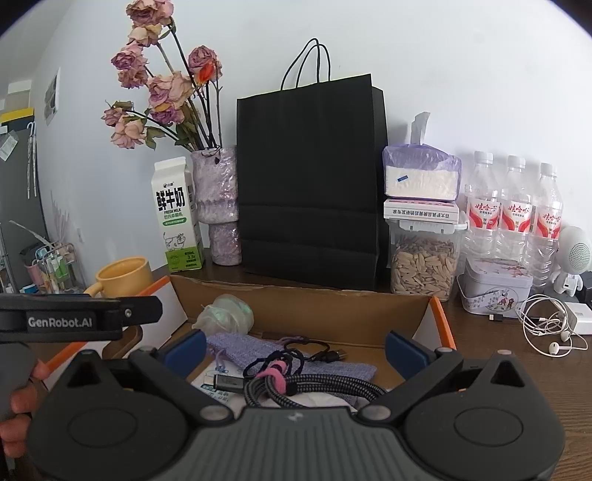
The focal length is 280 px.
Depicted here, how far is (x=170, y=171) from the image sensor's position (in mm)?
478

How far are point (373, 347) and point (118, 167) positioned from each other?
3.378 feet

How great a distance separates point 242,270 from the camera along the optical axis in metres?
0.537

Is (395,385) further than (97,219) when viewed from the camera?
No

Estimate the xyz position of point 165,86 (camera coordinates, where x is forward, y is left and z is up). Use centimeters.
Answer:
(34.3, 21.7, 29.9)

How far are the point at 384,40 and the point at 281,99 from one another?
22.7 centimetres

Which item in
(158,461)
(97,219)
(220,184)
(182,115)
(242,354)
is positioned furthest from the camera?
(97,219)

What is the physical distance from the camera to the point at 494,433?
0.039 metres

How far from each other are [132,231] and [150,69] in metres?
0.589

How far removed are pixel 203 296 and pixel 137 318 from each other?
0.191 metres

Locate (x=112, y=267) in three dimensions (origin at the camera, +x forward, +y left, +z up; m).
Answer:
(0.394, 0.313, 0.000)

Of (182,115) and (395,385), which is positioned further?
(182,115)

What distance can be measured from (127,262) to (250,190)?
9.90 inches

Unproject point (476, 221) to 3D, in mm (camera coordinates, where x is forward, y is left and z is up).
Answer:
(356, -279, 71)

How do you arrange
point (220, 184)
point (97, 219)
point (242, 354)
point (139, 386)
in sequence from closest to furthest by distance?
point (139, 386) < point (242, 354) < point (220, 184) < point (97, 219)

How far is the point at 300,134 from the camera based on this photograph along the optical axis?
391mm

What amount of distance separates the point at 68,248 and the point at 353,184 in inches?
70.98

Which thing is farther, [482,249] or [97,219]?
[97,219]

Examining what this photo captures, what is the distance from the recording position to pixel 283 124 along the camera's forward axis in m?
0.398

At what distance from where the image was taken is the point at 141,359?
7.6 cm

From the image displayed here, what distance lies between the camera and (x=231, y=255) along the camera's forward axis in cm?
54.8

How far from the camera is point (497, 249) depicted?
0.355 metres

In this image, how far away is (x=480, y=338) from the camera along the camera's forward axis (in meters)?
0.278
